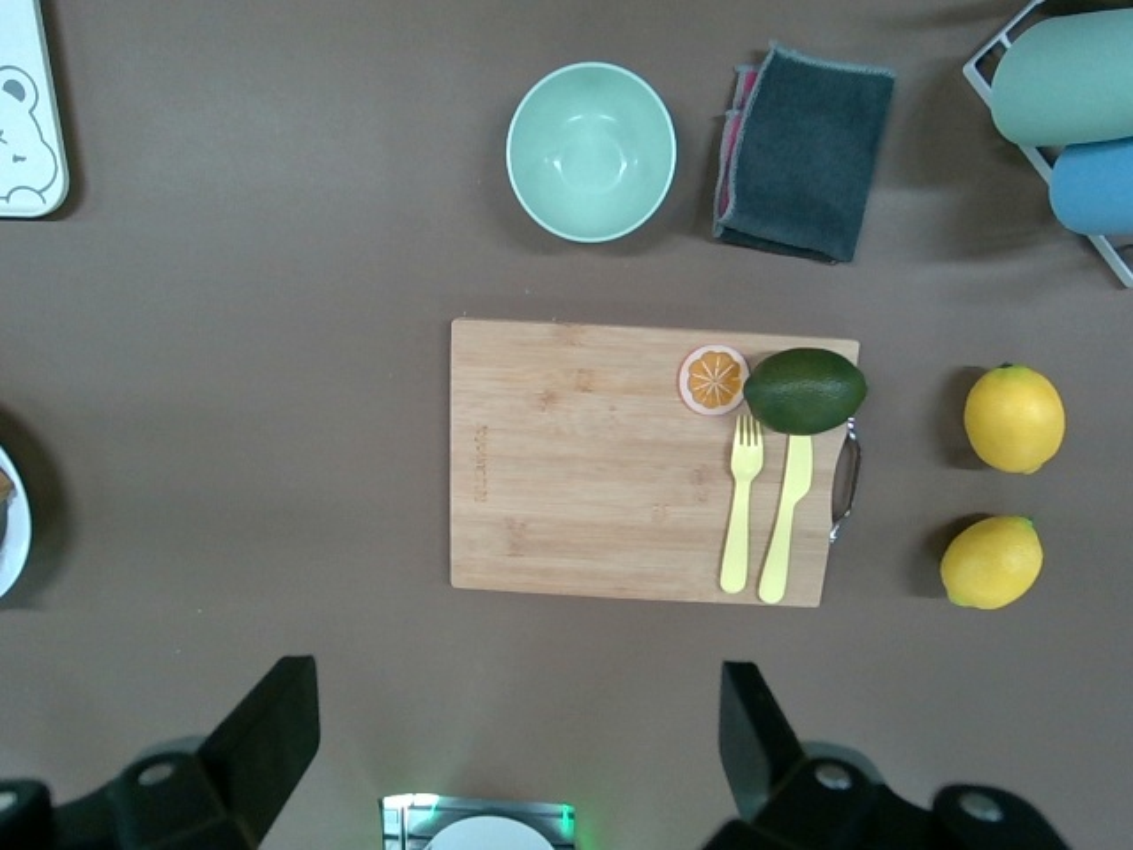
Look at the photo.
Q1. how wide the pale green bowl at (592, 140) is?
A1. 12.0 cm

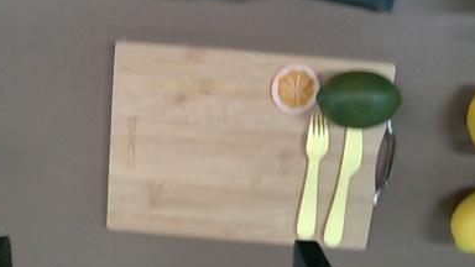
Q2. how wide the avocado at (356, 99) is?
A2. 6.1 cm

